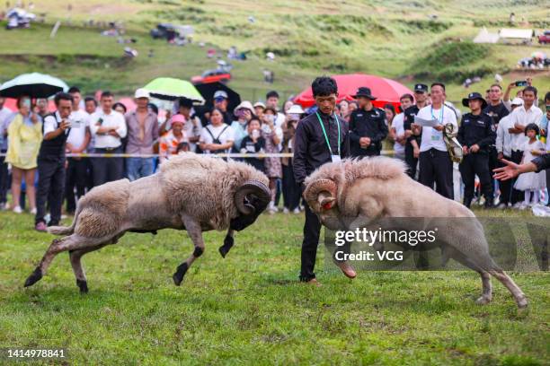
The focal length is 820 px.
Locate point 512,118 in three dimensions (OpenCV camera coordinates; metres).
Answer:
(4.43, -1.20, 15.23)

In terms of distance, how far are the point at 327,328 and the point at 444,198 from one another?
1979 millimetres

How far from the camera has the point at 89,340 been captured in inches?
276

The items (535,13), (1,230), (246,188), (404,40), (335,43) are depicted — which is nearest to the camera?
(246,188)

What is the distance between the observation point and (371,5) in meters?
15.7

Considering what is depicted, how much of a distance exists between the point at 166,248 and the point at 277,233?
211 cm

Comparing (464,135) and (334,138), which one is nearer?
(334,138)

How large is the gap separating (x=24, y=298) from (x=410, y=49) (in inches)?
692

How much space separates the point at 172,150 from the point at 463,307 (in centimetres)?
915

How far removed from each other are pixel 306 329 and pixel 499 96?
1023 centimetres

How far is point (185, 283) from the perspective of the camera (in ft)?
32.4

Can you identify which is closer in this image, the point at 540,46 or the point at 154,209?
the point at 154,209

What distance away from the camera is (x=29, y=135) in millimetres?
16422

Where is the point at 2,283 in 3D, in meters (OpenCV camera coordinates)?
(-3.28, 1.21, 9.82)

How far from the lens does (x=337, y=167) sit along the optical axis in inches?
335

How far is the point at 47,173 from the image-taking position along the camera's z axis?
1402cm

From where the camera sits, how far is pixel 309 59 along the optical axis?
38750 mm

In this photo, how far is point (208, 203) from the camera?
899 cm

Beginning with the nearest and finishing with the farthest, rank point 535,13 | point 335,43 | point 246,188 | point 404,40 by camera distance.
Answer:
point 246,188 < point 535,13 < point 404,40 < point 335,43

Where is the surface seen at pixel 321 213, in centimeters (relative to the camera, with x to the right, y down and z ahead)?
(49, 32, 861)

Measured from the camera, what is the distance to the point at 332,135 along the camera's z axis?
931 cm

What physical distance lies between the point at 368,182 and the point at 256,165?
29.2 ft

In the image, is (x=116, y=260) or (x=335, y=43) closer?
(x=116, y=260)
